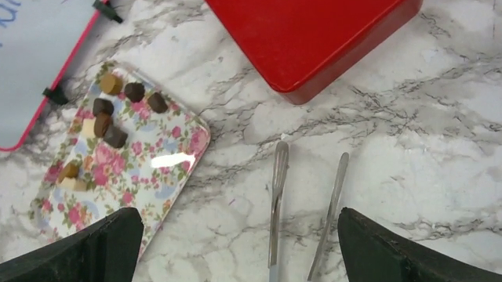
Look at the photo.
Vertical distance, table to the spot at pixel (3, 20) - 9 cm
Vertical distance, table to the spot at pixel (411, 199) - 0 cm
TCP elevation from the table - 26 cm
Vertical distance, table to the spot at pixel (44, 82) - 4 cm
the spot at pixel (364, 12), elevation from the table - 7 cm
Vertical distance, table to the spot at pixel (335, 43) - 7 cm
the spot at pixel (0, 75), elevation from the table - 7 cm
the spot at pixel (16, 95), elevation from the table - 5 cm
